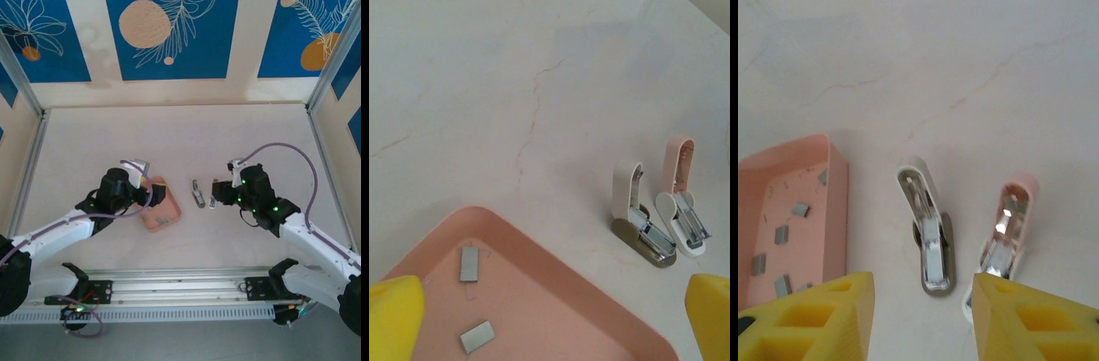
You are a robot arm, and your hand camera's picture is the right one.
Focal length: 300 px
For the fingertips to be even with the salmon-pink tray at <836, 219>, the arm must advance 15.6 cm.
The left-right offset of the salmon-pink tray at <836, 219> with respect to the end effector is 7.9 cm to the left.
